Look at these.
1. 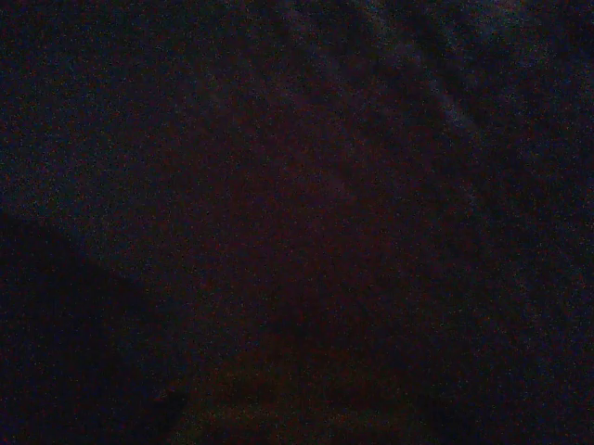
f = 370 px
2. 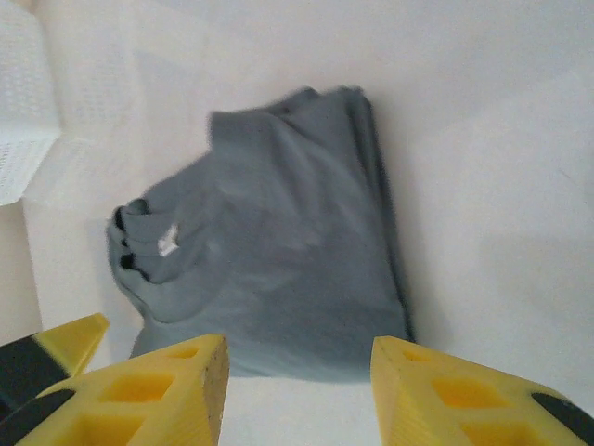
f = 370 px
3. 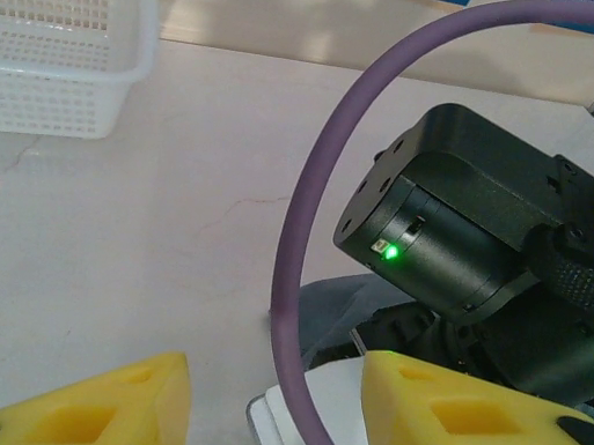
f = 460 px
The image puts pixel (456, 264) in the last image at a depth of 6.5 inches.
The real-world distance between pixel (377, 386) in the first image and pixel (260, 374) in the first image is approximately 0.9 inches.
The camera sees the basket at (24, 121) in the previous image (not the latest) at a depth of 17.9 inches.
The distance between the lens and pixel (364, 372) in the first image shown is 2.9 inches.
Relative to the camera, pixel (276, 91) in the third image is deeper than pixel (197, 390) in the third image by 10.5 inches.
